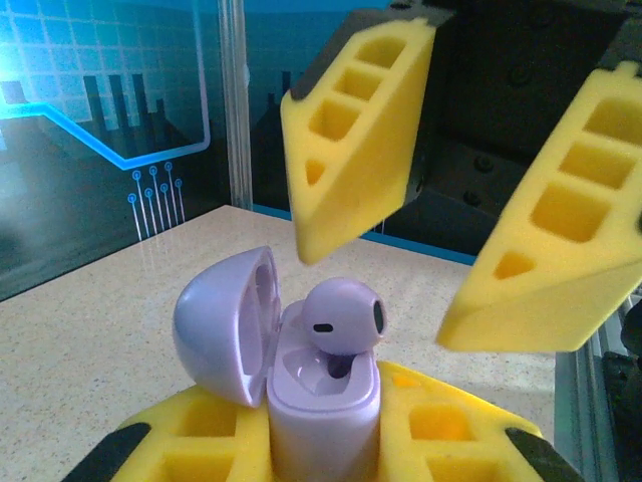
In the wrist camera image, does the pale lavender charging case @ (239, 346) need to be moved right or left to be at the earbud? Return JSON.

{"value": "right"}

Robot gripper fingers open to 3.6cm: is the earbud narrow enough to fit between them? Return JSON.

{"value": true}

